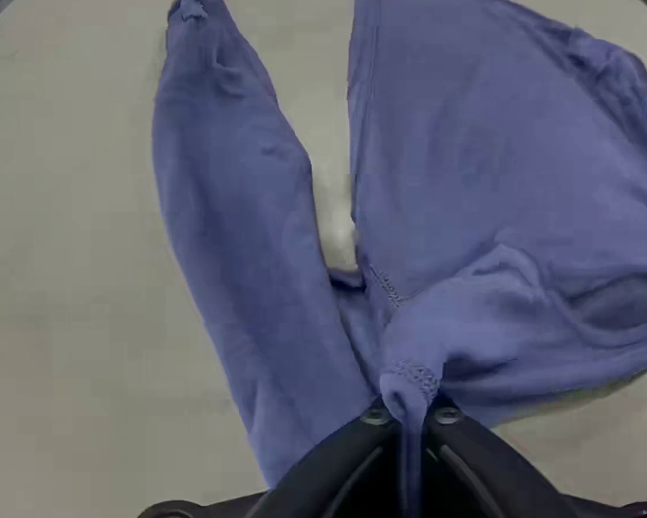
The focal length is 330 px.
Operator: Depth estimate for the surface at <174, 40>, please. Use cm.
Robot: about 23.3 cm
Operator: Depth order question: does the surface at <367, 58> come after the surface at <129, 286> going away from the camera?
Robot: yes
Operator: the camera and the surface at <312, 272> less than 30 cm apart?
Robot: yes
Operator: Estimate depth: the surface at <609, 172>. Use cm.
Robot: about 18.1 cm
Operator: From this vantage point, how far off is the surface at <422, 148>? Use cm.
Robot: about 19.4 cm
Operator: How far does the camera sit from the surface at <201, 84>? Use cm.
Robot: about 21.4 cm
